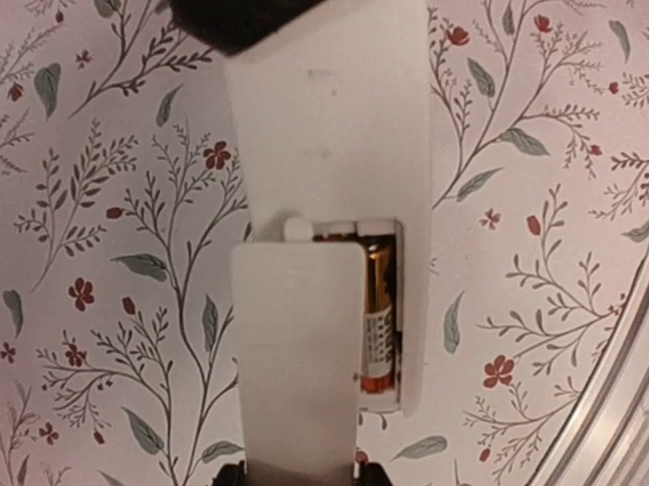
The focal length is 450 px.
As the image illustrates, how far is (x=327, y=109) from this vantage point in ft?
0.244

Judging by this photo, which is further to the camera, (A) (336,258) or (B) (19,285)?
(B) (19,285)

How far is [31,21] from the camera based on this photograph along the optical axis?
0.217 m

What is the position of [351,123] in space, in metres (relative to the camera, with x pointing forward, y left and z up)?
(0.075, -0.005, 0.020)

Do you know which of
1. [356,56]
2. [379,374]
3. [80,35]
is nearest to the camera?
[356,56]

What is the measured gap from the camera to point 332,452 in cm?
8.9

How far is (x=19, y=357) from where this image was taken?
220 millimetres

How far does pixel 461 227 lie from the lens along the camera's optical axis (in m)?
0.223

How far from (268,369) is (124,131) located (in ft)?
0.605

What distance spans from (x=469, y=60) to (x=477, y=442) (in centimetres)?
20.7

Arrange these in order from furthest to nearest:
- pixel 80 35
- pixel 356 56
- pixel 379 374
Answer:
pixel 80 35 → pixel 379 374 → pixel 356 56

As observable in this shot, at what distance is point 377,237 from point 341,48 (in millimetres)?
37

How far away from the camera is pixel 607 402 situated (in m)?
0.226

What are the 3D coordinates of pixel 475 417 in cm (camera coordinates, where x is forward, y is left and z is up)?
(22.5, -8.2, -9.3)

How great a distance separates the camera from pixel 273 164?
0.262 feet

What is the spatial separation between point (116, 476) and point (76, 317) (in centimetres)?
9.7

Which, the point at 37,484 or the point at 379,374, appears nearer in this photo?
the point at 379,374

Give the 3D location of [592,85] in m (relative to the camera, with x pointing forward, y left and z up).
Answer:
(0.224, -0.157, 0.091)

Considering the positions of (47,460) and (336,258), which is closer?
(336,258)

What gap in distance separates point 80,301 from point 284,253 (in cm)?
18.9

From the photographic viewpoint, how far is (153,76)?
8.64 inches

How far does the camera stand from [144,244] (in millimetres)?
220

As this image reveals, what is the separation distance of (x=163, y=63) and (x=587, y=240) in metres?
0.249
